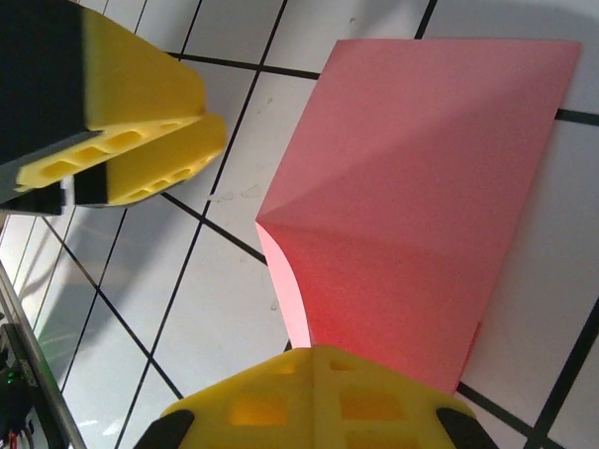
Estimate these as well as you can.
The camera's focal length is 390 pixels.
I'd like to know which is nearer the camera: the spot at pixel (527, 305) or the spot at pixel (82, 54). the spot at pixel (82, 54)
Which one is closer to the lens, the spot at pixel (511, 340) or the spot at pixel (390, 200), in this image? the spot at pixel (511, 340)
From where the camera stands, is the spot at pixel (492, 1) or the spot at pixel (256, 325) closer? the spot at pixel (492, 1)
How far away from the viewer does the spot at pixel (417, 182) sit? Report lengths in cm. 15.8 cm
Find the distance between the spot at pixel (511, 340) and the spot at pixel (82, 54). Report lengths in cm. 15.7 cm
